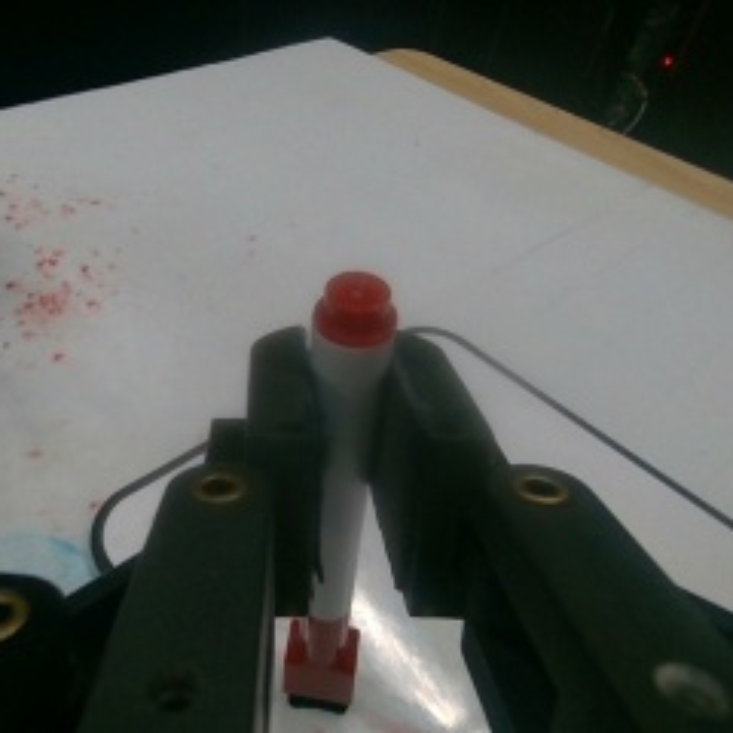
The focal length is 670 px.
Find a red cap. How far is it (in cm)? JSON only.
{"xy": [352, 313], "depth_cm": 8.8}
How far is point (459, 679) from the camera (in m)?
0.165
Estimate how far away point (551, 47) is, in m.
1.447
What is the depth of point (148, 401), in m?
0.230
